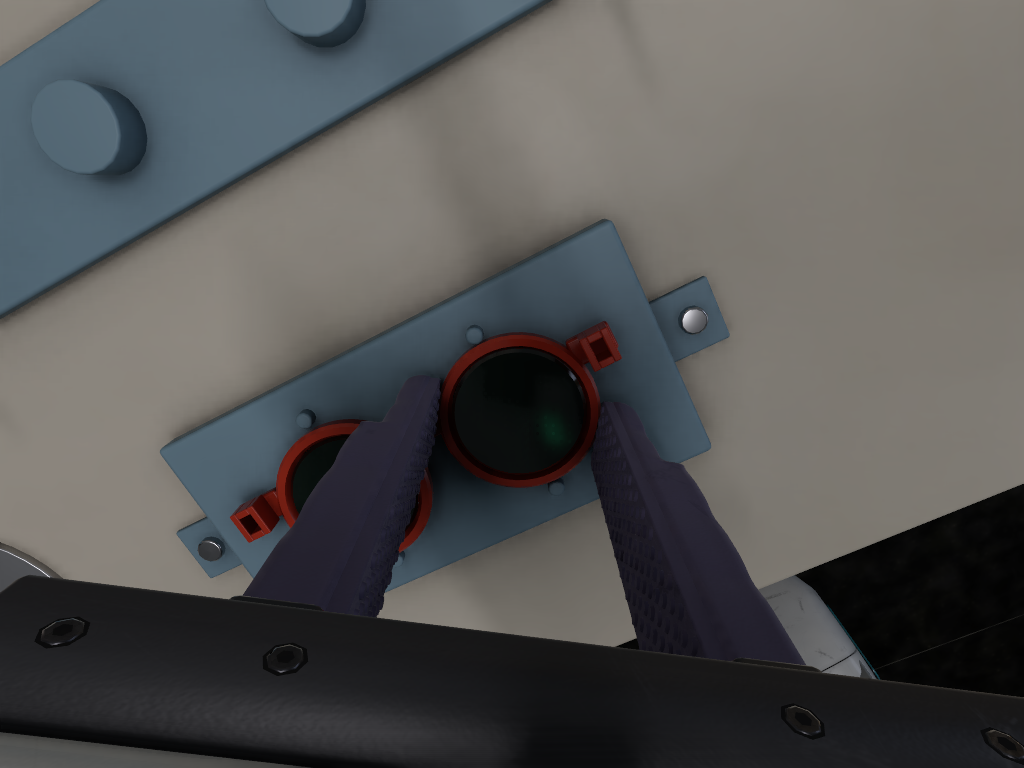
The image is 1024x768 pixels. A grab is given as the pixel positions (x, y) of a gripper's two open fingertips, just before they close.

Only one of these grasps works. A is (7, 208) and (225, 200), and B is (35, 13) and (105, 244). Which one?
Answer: B

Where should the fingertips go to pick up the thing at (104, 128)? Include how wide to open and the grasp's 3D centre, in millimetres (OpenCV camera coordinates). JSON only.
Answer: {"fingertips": [[98, 44], [102, 208]], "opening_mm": 47, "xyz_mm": [-126, -78, 187]}

